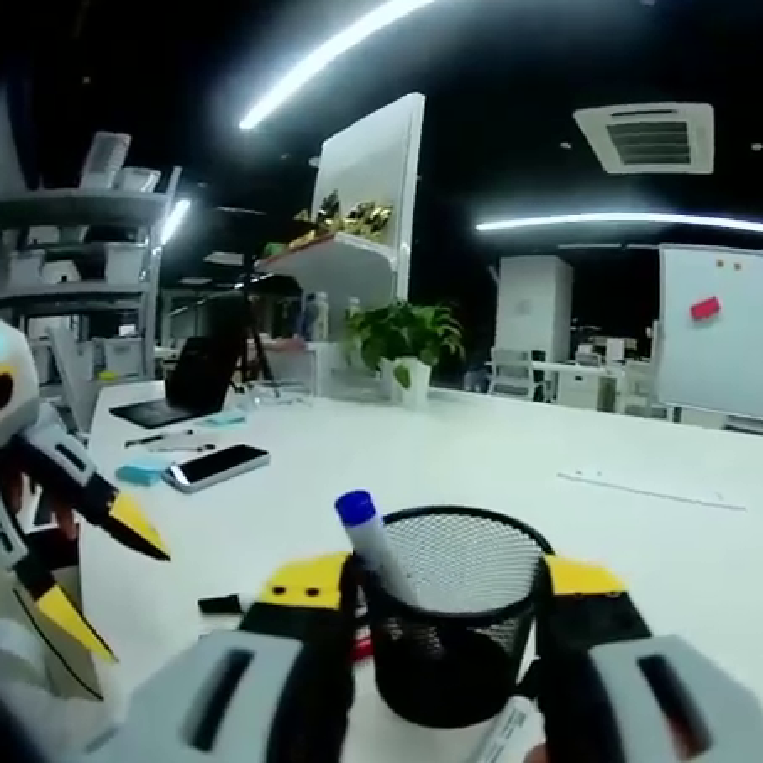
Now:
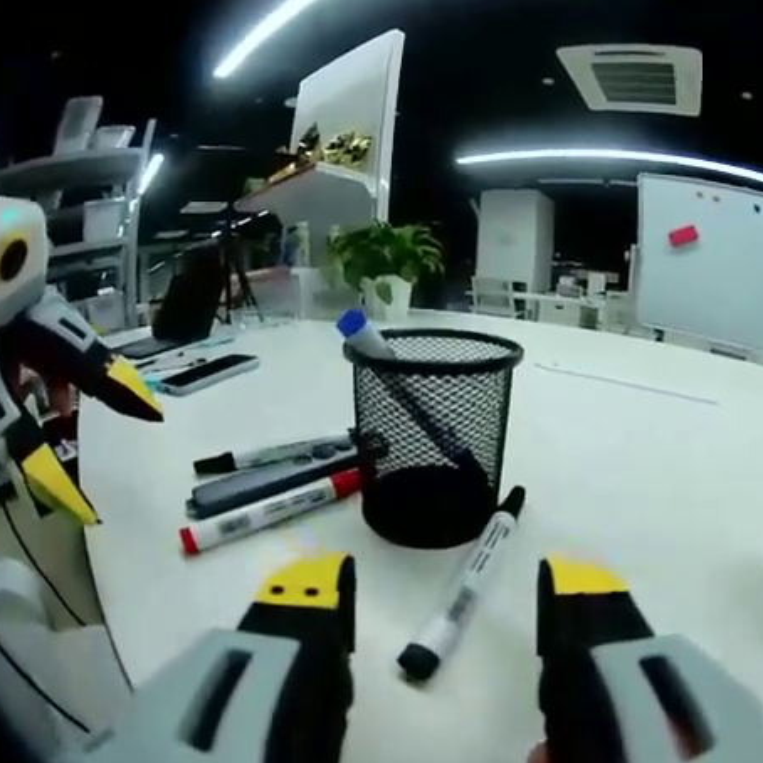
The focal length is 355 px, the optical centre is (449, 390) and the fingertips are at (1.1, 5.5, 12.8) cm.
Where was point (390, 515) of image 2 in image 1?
[404, 687]
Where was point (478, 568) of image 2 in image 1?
[492, 760]
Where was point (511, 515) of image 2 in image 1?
[528, 699]
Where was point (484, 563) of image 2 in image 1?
[498, 755]
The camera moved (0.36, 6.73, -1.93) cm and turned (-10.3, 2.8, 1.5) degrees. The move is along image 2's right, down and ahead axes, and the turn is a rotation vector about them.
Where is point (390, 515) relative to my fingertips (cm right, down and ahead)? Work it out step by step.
In image 1: (404, 687)
Lens distortion: too large to triangulate
Depth ≈ 16.5 cm
Right of the camera ≈ -2.9 cm
Down from the camera ≈ 6.2 cm
From the fingertips = (right, down, depth) − fingertips = (-2.9, 6.2, 16.5) − (1.1, 5.5, 12.8) = (-4.0, 0.7, 3.7) cm
If I closed now, would that point be between the fingertips? no
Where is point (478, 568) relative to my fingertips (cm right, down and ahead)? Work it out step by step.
In image 1: (492, 760)
Lens distortion: too large to triangulate
Depth ≈ 13.9 cm
Right of the camera ≈ 1.2 cm
Down from the camera ≈ 7.7 cm
From the fingertips = (right, down, depth) − fingertips = (1.2, 7.7, 13.9) − (1.1, 5.5, 12.8) = (0.1, 2.2, 1.1) cm
If I closed now, would that point be between the fingertips? no
